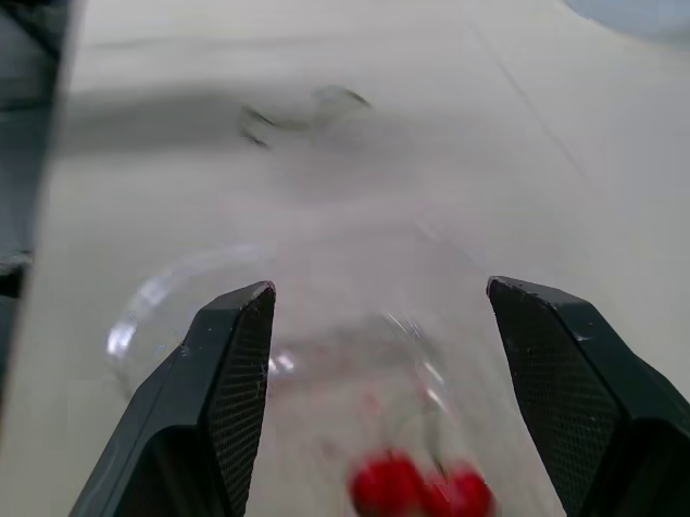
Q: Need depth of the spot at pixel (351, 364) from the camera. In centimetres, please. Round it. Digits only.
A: 23
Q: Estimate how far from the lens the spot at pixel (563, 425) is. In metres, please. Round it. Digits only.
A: 0.07
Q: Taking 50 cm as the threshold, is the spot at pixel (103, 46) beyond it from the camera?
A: no
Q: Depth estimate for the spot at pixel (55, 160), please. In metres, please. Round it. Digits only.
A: 0.31
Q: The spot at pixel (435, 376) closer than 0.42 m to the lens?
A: yes
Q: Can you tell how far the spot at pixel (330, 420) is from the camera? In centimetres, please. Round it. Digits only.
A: 21
